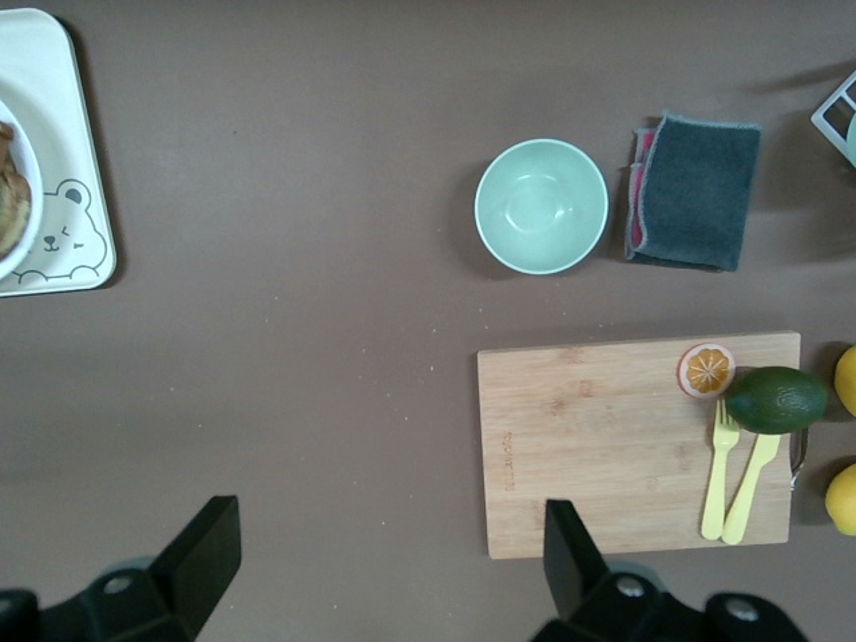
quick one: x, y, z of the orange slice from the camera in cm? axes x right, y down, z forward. 28.0, 4.6, 52.6
